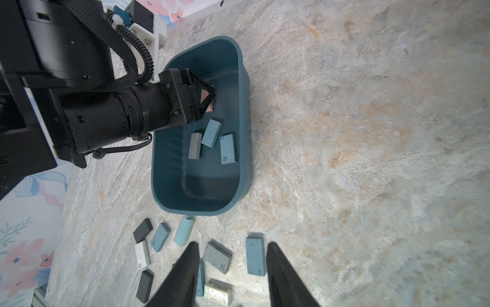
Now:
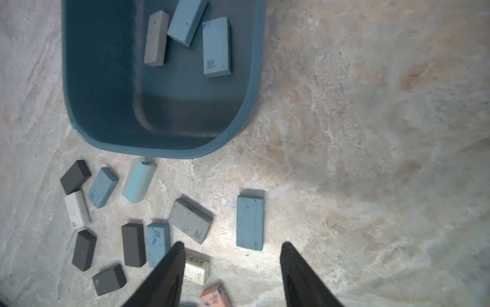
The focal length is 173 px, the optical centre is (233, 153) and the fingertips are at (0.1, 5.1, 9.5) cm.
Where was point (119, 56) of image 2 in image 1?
[174, 157]
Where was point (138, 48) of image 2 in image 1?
[185, 150]
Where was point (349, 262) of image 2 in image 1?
[322, 282]
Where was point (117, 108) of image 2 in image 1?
[173, 186]
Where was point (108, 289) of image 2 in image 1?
out of view
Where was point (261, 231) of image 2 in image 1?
[262, 261]
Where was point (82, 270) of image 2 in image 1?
[143, 302]
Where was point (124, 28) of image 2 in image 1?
[177, 141]
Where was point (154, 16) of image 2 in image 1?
[194, 135]
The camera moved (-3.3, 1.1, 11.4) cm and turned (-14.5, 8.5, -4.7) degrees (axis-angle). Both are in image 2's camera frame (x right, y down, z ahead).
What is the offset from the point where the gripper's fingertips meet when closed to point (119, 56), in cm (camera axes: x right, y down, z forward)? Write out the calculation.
Match in image 1: (174, 157)
Lens distortion: small, but non-square pixels can throw off triangulation
Estimated depth ≈ 17.9 cm
Right of the camera ≈ -11.9 cm
Down from the camera ≈ -9.3 cm
Offset = (right, down, depth) - fingertips = (-11.9, -9.3, 17.9) - (0.1, 5.1, 9.5) = (-12.0, -14.4, 8.4) cm
Between the fingers? no
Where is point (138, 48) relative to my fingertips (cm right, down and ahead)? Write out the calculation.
Match in image 1: (185, 150)
Lens distortion: small, but non-square pixels can throw off triangulation
Estimated depth ≈ 19.2 cm
Right of the camera ≈ -10.6 cm
Down from the camera ≈ -10.9 cm
Offset = (right, down, depth) - fingertips = (-10.6, -10.9, 19.2) - (0.1, 5.1, 9.5) = (-10.7, -16.0, 9.7) cm
Between the fingers? no
